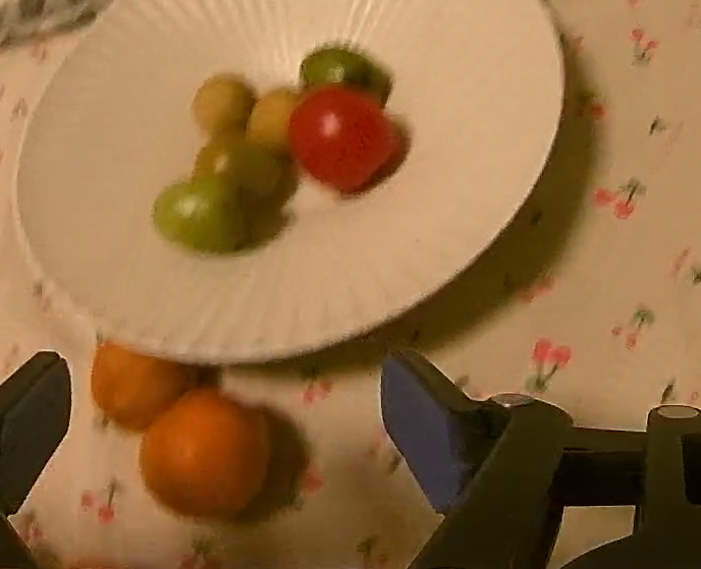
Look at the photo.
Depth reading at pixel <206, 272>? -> 26.3 centimetres
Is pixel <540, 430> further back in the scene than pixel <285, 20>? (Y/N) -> N
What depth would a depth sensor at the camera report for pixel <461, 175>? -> 25.2 centimetres
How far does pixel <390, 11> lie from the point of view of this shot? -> 30.2 centimetres
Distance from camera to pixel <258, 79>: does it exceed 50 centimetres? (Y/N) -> N
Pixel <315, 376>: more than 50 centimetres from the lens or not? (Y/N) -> N
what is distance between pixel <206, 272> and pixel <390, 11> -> 13.4 centimetres
